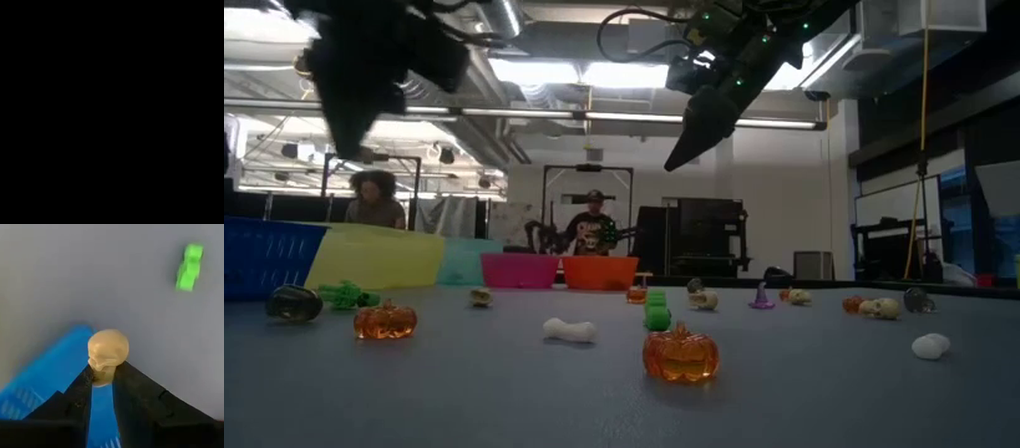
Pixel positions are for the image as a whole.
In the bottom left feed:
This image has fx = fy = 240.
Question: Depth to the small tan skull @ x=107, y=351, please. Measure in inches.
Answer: ~3.9 inches

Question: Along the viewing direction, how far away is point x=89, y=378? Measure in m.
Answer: ~0.085 metres

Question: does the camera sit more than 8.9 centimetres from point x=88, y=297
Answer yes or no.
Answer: yes

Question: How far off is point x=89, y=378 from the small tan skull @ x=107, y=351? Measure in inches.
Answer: ~0.7 inches

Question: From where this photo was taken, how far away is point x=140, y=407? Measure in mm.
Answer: ~72 millimetres

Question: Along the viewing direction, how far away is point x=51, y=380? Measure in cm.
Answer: ~23.4 centimetres

